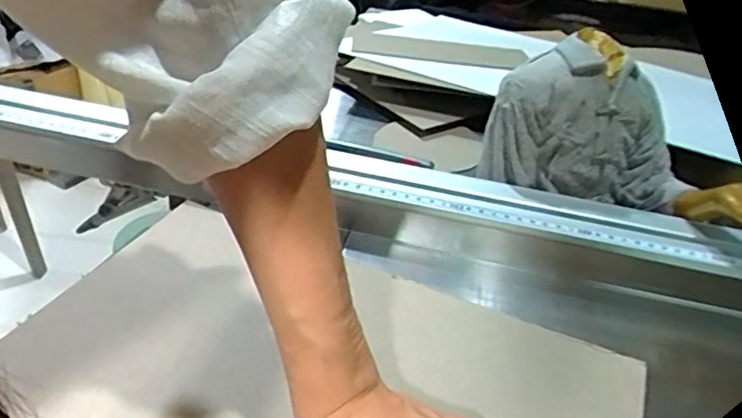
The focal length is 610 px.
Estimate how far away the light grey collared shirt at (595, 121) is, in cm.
56.1
